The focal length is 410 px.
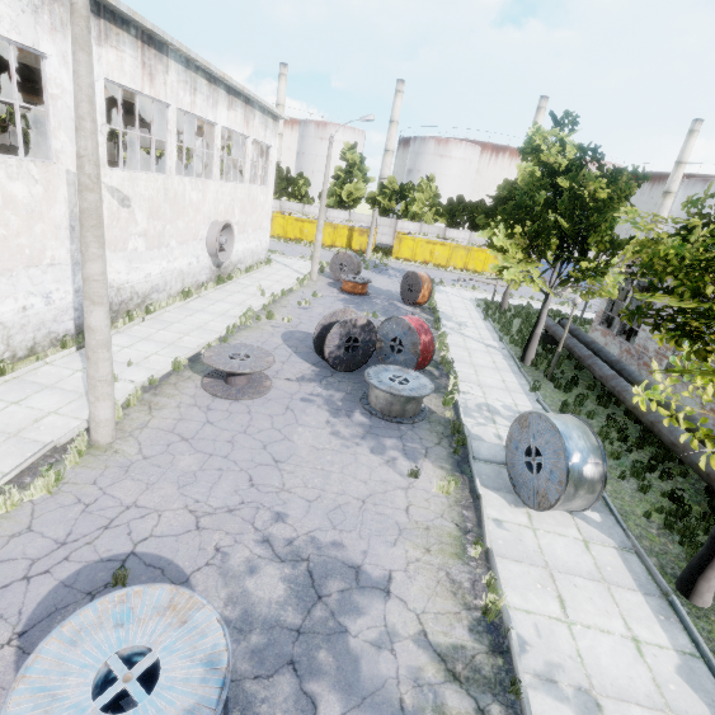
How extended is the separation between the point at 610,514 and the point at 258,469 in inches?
308

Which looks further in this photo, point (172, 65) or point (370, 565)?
point (172, 65)

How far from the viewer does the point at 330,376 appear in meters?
13.7

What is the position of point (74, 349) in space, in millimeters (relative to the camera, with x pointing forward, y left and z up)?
(12157, 8736, 266)

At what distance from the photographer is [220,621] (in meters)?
4.90

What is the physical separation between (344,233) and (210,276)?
77.2 feet

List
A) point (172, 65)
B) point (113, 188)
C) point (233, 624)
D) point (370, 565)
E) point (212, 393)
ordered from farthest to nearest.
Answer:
point (172, 65)
point (113, 188)
point (212, 393)
point (370, 565)
point (233, 624)

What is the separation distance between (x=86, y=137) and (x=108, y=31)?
28.0ft

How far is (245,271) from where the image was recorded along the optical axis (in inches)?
1015

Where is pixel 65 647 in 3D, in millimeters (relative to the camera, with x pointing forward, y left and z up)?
(4366, 3128, -3081)

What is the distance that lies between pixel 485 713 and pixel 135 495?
253 inches

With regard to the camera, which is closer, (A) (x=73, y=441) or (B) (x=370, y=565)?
(B) (x=370, y=565)

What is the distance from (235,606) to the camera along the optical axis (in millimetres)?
6024

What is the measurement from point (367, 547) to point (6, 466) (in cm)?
700

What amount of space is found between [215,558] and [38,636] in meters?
2.32

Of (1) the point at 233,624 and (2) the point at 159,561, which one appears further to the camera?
(2) the point at 159,561

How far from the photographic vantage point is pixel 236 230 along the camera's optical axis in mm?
23753

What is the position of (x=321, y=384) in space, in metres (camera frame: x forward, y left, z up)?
(13.07, 1.16, -0.81)

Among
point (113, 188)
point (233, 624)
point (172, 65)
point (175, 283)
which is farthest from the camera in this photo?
point (175, 283)

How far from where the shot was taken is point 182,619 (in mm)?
4862

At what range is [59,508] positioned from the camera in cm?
697

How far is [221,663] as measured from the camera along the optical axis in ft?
14.8

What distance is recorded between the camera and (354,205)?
5194 centimetres
